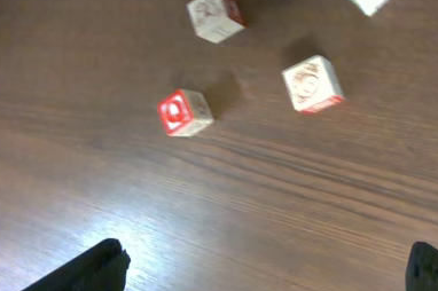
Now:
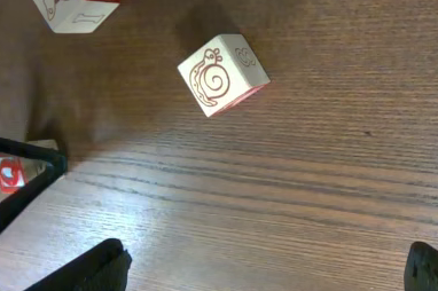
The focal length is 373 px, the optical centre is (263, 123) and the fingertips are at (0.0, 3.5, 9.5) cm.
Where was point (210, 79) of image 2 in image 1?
[304, 83]
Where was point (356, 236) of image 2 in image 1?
[385, 230]
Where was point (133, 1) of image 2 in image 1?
[255, 27]
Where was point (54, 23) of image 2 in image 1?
[200, 29]
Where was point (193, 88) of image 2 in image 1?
[290, 88]
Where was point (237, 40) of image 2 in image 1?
[328, 63]
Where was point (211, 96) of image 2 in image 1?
[303, 96]
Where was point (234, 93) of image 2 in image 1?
[320, 97]
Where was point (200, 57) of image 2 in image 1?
[300, 67]
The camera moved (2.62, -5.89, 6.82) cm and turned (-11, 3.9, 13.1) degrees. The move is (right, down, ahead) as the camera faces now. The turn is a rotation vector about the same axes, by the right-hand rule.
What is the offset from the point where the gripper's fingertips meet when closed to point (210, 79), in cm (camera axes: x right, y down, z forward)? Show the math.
In image 1: (304, 83)
Lens distortion: small
With the camera's turn undone = (304, 83) rotated by (11, -3.9, -13.1) degrees = (261, 3)
Parallax in y = 3 - 79 = -76 px
Pixels from centre = 3 - 123 = -120 px
Depth = (focal length × move down - pixels from centre × move ahead) / parallax = (373 × (-5.89) - (-120) × 6.82) / (-76) = (-2196.97 - (-818.4)) / (-76) = -1378.57 / (-76) = 18.1 cm
Right of the camera = (x - centre x) × depth / focal length = (210 - 263) × 18.1 / 373 = -2.6 cm
Down from the camera = (y - centre y) × depth / focal length = (79 - 123) × 18.1 / 373 = -2.1 cm
Offset = (right, down, depth) - fingertips = (-2.6, -2.1, 18.1) - (0.0, 3.5, 9.5) = (-2.6, -5.6, 8.6) cm
Between the fingers? no
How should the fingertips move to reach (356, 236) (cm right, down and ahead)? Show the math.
In image 1: (385, 230)
Lens distortion: small
With the camera's turn undone = (385, 230) rotated by (11, -3.9, -13.1) degrees = (367, 129)
Parallax in y = 129 - 236 = -107 px
Pixels from centre = 129 - 123 = 6 px
Depth = (focal length × move down - pixels from centre × move ahead) / parallax = (373 × (-5.89) - 6 × 6.82) / (-107) = (-2196.97 - 40.92) / (-107) = -2237.89 / (-107) = 20.9 cm
Right of the camera = (x - centre x) × depth / focal length = (356 - 263) × 20.9 / 373 = 5.2 cm
Down from the camera = (y - centre y) × depth / focal length = (236 - 123) × 20.9 / 373 = 6.3 cm
Offset = (right, down, depth) - fingertips = (5.2, 6.3, 20.9) - (0.0, 3.5, 9.5) = (5.2, 2.8, 11.4) cm
Between the fingers? no
